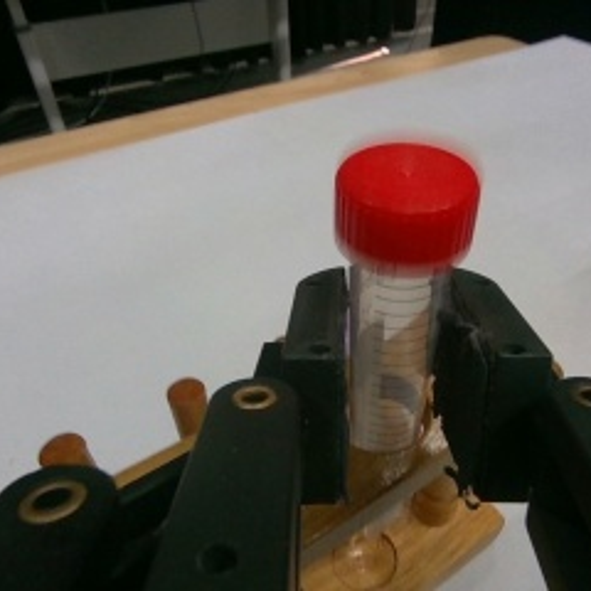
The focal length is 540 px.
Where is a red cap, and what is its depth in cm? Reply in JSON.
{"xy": [407, 205], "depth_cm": 6.2}
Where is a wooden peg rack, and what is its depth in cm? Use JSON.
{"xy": [437, 523], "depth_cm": 17.0}
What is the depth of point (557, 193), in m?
0.358
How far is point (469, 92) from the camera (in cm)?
49.0
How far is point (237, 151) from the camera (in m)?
0.395
